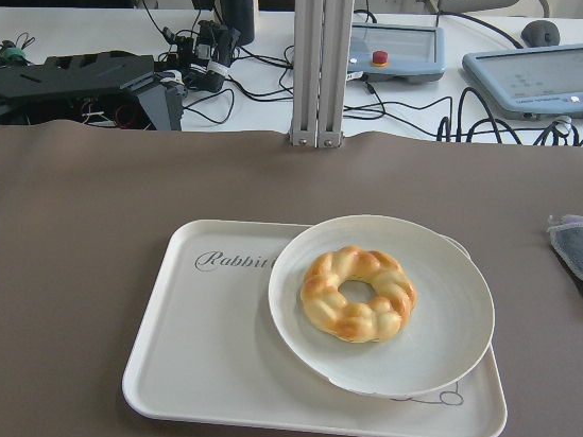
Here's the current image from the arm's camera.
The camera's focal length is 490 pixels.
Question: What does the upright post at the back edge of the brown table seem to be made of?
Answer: It seems to be made of metal, probably aluminium.

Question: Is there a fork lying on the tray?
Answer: No, there is no fork on the tray.

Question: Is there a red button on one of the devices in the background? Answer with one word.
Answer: Yes

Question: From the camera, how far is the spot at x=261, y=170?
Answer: around 0.616 m

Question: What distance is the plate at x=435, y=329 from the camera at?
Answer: around 0.445 m

